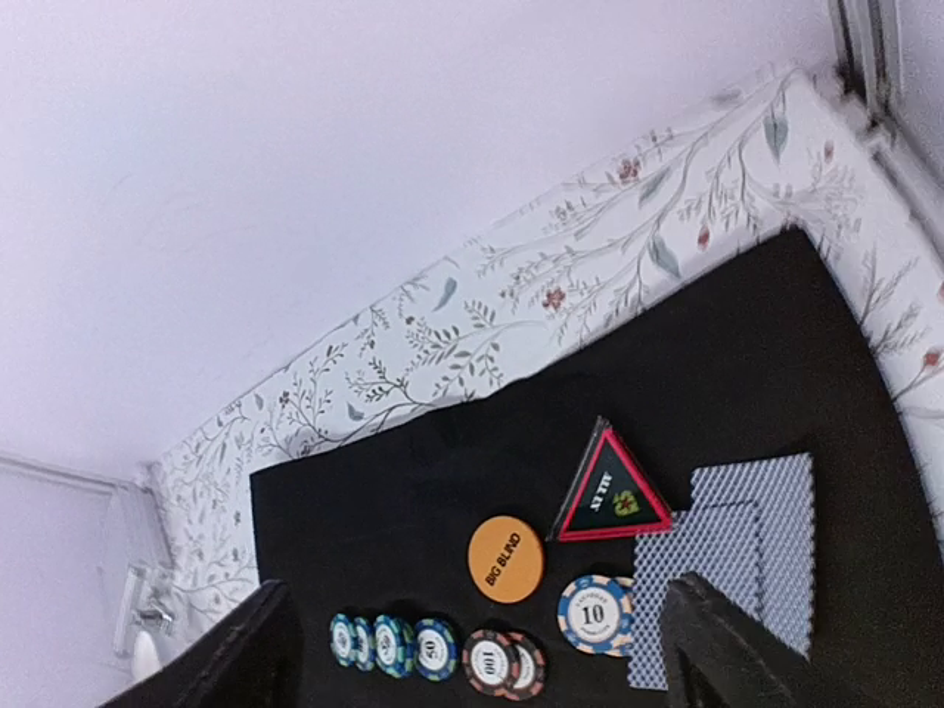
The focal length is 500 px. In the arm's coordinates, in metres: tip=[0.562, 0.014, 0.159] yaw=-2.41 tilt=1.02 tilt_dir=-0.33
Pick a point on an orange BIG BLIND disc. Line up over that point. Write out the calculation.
Orange BIG BLIND disc: pixel (506, 552)
Where the gripper would land: (683, 564)
Offset right in the image ≈ -0.098 m
Offset up in the image ≈ 0.012 m
Image right, in the arm's axes = (cos(yaw), sin(yaw)) = (cos(-2.41), sin(-2.41)) = (-0.744, -0.668)
Image up, in the arm's axes = (-sin(yaw), cos(yaw)) = (0.668, -0.744)
Move = offset right × image right + offset up × image up = -0.098 × (-0.744, -0.668) + 0.012 × (0.668, -0.744) = (0.081, 0.057) m
New position = tip + move = (0.562, 0.014) + (0.081, 0.057) = (0.643, 0.071) m
Distance to move = √(0.081² + 0.057²) = 0.099 m
Lined up already (within 0.02 m)? 0.099 ≥ 0.02, so no
